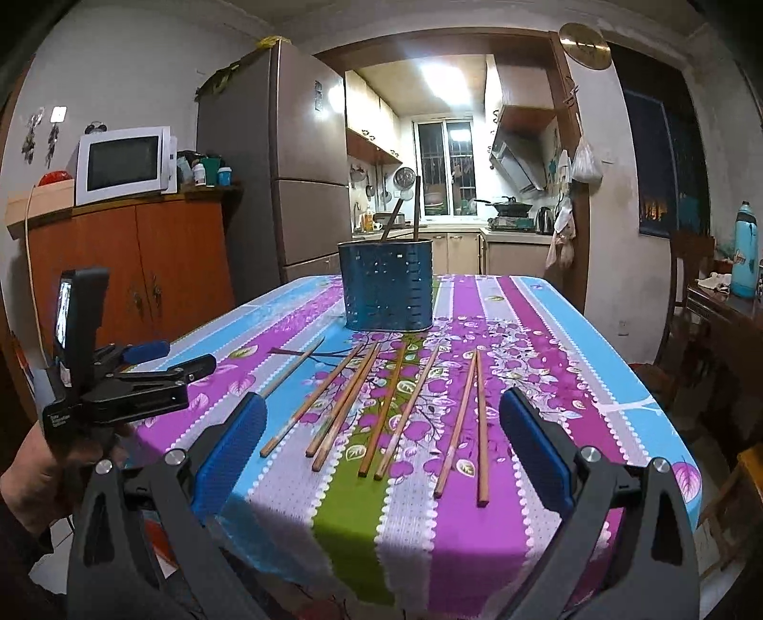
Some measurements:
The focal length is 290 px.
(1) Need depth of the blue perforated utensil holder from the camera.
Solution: 44.3 centimeters.
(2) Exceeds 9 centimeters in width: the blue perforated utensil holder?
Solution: Yes.
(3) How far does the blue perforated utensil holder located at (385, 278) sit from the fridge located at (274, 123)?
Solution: 94.6 centimeters.
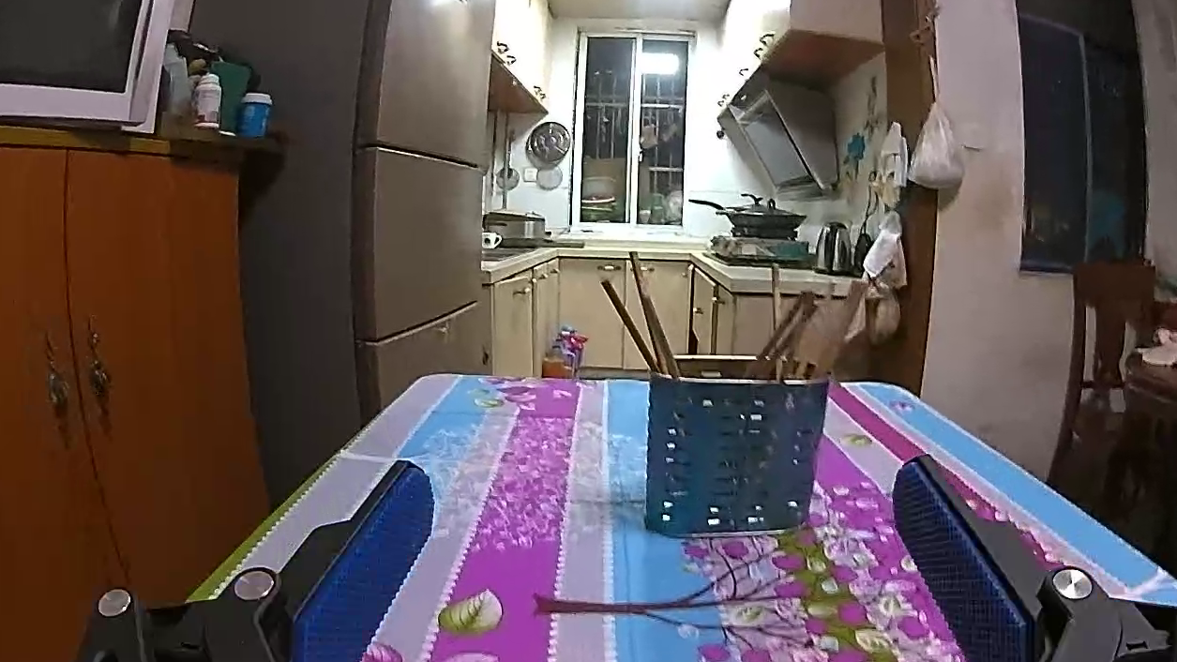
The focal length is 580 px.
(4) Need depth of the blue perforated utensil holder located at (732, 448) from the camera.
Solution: 44.8 centimeters.
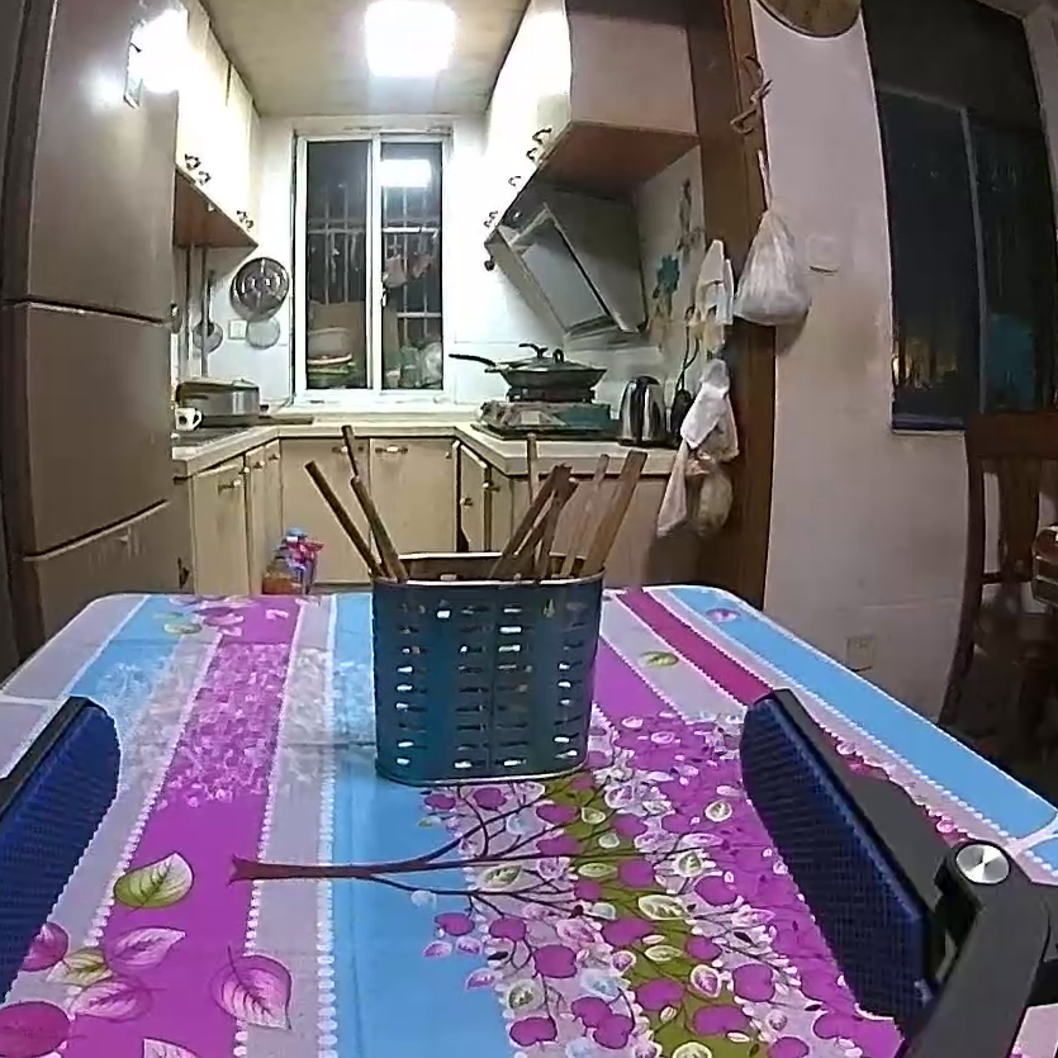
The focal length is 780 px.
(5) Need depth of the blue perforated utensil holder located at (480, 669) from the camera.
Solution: 48.1 centimeters.
